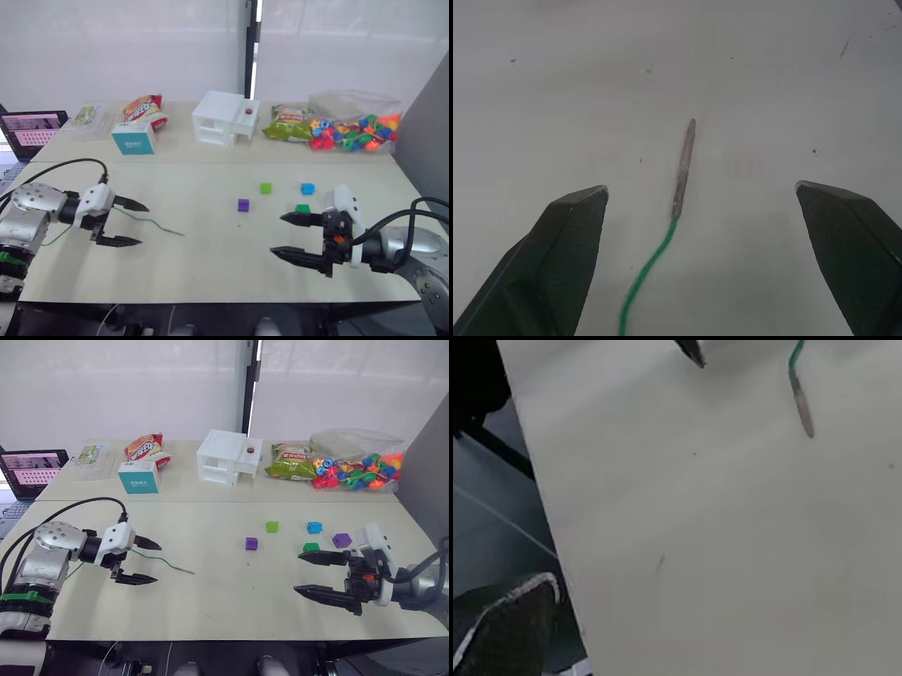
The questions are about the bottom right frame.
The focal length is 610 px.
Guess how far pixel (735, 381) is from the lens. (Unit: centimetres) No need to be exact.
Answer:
36 centimetres.
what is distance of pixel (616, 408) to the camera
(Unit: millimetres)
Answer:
381 millimetres.
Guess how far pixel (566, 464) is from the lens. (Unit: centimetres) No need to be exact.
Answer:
36 centimetres.
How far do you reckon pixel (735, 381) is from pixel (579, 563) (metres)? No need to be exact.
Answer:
0.15 metres.
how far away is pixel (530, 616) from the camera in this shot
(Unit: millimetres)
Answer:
93 millimetres.
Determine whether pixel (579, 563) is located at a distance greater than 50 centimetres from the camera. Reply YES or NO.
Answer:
NO.
